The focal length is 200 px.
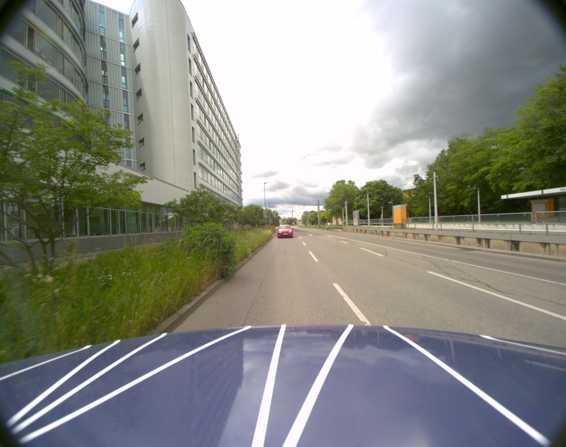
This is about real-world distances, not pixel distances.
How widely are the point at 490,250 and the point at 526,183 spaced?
72.0 ft

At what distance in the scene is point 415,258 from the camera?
8624 mm

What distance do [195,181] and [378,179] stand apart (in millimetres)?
56253

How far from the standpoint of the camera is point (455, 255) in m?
9.20

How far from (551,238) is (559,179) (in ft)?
58.9

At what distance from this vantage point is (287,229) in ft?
72.2

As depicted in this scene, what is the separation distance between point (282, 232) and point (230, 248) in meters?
15.9

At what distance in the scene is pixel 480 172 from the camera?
2797cm

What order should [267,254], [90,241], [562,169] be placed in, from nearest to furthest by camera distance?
[267,254], [90,241], [562,169]

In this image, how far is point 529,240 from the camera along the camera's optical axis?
7.95m

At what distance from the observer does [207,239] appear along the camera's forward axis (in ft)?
17.0

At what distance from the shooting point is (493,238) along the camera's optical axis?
931cm

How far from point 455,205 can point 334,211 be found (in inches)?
1773

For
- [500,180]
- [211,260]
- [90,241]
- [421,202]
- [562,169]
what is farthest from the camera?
[421,202]

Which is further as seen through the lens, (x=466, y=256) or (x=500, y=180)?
(x=500, y=180)

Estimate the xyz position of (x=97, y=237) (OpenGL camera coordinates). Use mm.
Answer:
(-11728, -738, -12509)

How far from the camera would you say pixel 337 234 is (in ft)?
86.6

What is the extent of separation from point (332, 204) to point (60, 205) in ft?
242

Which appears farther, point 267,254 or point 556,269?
point 267,254

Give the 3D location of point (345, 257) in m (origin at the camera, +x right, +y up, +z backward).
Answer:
(2.94, -1.50, -9.53)

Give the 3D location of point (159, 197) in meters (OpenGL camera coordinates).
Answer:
(-11.50, 2.60, -18.30)

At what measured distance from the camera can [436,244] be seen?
40.1 feet

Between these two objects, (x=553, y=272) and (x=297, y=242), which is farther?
(x=297, y=242)
